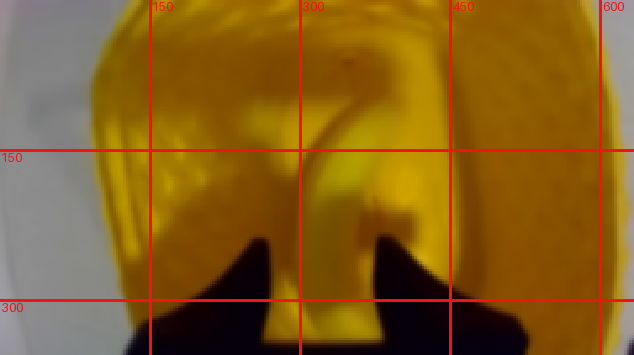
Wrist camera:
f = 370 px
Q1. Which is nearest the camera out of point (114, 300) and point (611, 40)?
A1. point (611, 40)

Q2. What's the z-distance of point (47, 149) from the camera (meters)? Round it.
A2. 0.26

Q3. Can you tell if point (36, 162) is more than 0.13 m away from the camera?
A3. yes

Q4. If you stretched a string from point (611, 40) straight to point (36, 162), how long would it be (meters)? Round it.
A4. 0.48

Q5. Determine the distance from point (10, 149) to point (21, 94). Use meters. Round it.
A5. 0.06

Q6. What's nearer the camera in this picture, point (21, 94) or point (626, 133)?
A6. point (626, 133)

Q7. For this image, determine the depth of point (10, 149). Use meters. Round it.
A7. 0.27

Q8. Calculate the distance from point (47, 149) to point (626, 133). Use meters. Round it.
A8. 0.46

